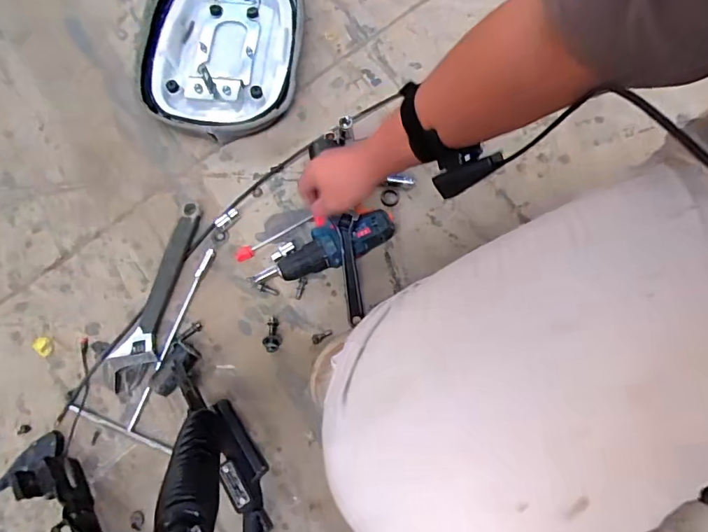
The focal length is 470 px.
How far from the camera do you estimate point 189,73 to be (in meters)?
0.793

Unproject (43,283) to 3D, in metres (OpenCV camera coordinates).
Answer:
(-0.466, 0.027, 0.709)

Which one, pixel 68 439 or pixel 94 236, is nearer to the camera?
pixel 68 439

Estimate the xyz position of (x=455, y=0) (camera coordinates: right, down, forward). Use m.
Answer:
(0.187, -0.489, 0.871)

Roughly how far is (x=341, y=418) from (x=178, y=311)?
551mm

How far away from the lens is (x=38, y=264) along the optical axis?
0.714m

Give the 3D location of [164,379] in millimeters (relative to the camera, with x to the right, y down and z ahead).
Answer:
(-259, 155, 645)

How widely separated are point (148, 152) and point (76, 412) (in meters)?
0.415

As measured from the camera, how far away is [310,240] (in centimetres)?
72.2

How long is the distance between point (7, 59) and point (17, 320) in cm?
46.2

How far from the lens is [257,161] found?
0.781 m

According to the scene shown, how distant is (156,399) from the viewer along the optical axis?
667mm

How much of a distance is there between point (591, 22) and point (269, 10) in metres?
0.702

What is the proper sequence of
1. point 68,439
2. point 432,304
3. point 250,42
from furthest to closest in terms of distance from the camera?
1. point 250,42
2. point 68,439
3. point 432,304

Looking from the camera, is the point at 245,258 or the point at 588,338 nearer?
the point at 588,338

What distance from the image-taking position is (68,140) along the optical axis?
786 millimetres

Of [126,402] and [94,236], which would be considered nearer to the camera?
[126,402]

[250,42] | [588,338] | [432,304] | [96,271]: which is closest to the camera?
[588,338]

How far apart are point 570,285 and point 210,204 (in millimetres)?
639

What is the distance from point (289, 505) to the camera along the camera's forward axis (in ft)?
2.037

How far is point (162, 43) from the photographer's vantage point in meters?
0.793

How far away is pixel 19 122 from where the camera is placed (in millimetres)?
831

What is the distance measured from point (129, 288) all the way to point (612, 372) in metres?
0.676
